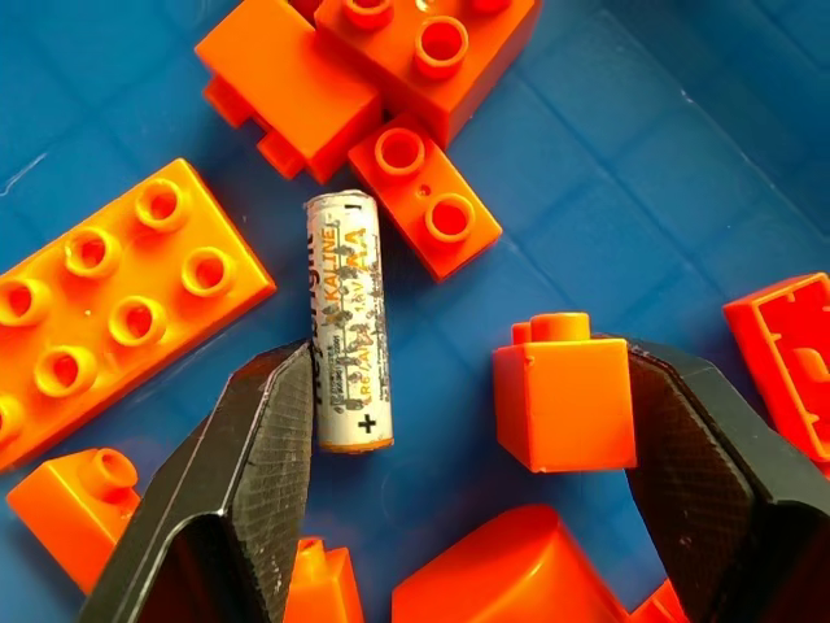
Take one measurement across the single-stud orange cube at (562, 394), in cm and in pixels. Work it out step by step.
Real size ~ 2.5 cm
Endpoints: (557, 312), (568, 472)
Apparent size = sqrt((568 - 557)**2 + (472 - 312)**2) = 160 px
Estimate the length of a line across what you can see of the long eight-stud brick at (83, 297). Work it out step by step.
Real size ~ 3.1 cm
Endpoints: (48, 245), (139, 380)
Apparent size = sqrt((139 - 48)**2 + (380 - 245)**2) = 163 px
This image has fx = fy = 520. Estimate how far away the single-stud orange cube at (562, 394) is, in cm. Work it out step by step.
Distance = focal length * real size / apparent size = 520 * 2.5 / 160 = 8.1 cm
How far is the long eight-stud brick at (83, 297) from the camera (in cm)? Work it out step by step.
Distance = focal length * real size / apparent size = 520 * 3.1 / 163 = 9.9 cm
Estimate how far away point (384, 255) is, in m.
0.109
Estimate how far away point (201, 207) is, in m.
0.097
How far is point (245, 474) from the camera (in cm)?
6.1
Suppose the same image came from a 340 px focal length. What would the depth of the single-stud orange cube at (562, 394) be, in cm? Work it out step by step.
Distance = focal length * real size / apparent size = 340 * 2.5 / 160 = 5.3 cm
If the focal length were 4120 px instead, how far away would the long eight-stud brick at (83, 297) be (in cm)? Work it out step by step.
Distance = focal length * real size / apparent size = 4120 * 3.1 / 163 = 78.4 cm
